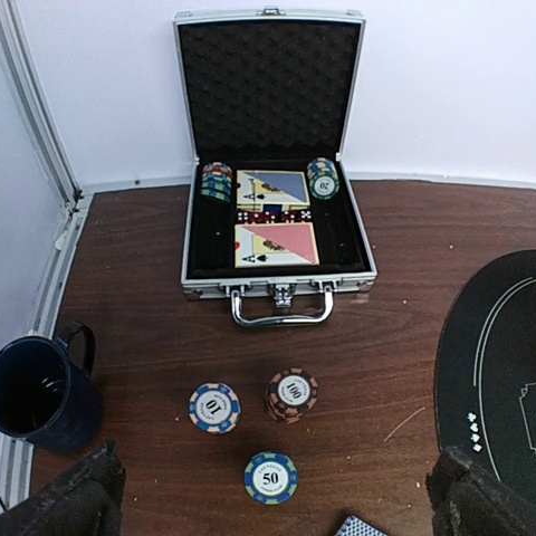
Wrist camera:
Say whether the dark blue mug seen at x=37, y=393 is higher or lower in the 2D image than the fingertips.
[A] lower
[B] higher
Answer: B
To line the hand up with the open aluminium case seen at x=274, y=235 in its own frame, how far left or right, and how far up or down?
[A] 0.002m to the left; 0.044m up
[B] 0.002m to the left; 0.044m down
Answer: B
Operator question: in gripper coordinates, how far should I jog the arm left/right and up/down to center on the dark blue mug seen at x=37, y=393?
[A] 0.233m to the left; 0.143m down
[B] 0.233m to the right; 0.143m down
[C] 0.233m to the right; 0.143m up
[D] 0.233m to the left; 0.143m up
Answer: A
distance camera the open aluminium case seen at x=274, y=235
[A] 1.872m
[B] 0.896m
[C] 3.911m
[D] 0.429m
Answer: D
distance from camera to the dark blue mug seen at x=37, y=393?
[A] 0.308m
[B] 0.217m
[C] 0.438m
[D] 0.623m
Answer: A
